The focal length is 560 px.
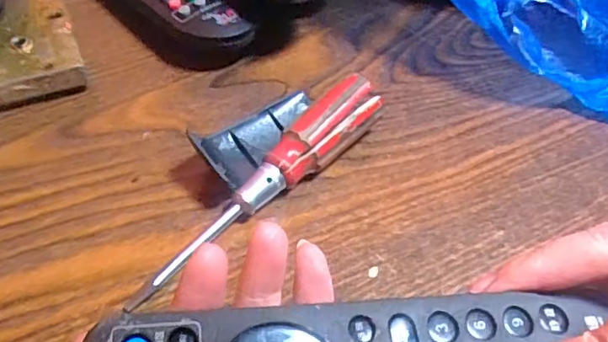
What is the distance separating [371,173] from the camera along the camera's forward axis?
0.26 m

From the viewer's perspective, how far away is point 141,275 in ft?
0.71

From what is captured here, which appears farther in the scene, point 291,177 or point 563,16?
point 563,16

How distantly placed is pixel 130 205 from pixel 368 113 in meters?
0.11

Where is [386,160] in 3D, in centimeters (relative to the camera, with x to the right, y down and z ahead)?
(3.9, -0.5, 26.3)

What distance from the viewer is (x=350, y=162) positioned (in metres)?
0.26

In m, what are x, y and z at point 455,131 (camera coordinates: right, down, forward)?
(0.075, -0.019, 0.278)

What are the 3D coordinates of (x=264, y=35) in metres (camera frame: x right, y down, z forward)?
(-0.022, -0.075, 0.309)

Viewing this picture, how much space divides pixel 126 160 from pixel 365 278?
0.12 meters

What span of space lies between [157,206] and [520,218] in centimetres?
15.8

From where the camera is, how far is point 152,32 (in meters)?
0.31

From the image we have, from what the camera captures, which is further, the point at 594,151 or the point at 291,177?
the point at 594,151

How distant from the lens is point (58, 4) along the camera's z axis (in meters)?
0.32

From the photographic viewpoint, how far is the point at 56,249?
223mm

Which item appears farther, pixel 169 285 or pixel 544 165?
pixel 544 165

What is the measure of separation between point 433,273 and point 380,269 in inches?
0.84

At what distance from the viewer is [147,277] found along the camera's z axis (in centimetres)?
21.7

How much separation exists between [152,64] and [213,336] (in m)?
0.19

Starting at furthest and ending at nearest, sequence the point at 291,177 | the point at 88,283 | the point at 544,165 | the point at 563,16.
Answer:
the point at 563,16 → the point at 544,165 → the point at 291,177 → the point at 88,283

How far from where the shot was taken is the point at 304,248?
169 mm

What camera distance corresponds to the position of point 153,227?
23.2cm

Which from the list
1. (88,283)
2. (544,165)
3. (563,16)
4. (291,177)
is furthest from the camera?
(563,16)

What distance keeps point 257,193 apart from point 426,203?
0.08 meters
